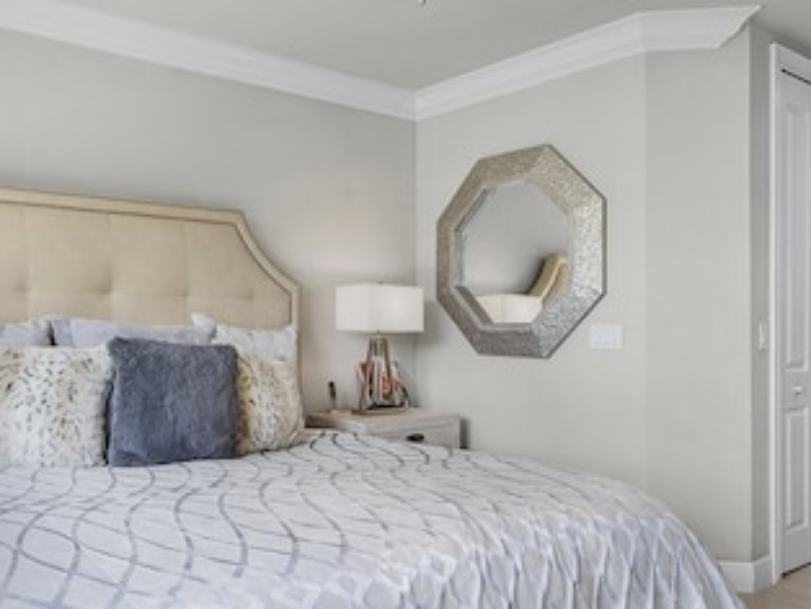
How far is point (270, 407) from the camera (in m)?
2.943
